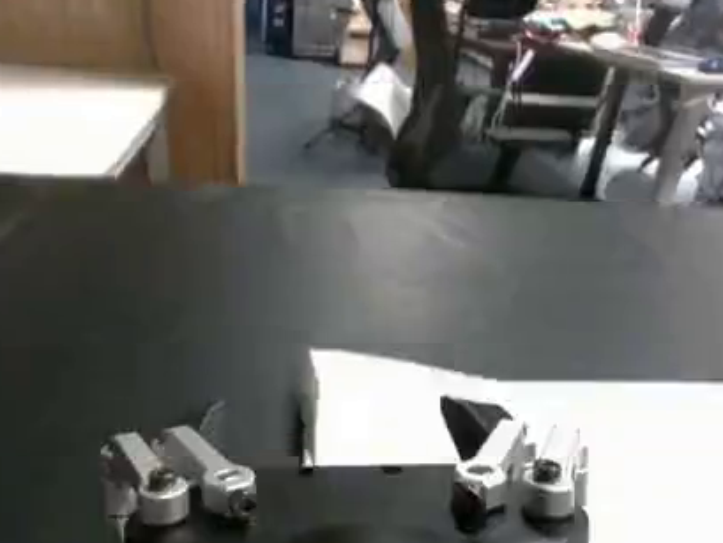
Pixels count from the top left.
Input: quick q: the spot at pixel 644,427 farther from cam than the spot at pixel 20,69? Yes or no?
Output: no
Input: Depth check: is the spot at pixel 241,73 in front of the spot at pixel 451,287 from the camera's point of view? Yes or no?
Output: no
Input: Please tell me the depth of the spot at pixel 105,390 as seen from the camera. Answer in inches.
Output: 12.2 inches
Input: Would you say the spot at pixel 131,191 or the spot at pixel 695,71 is farther from the camera?
Output: the spot at pixel 695,71
